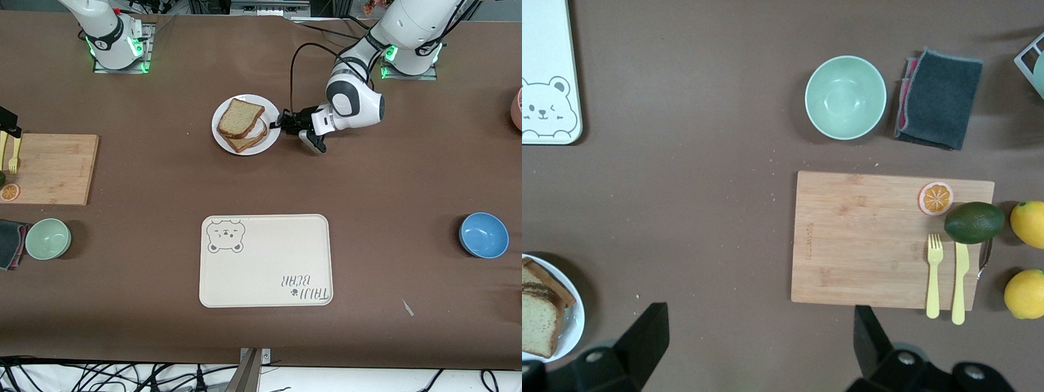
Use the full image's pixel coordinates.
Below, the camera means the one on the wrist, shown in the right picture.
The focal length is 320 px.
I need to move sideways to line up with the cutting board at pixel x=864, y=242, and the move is 0.152 meters to the right.
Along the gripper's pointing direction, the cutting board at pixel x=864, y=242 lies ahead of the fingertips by 0.374 meters.
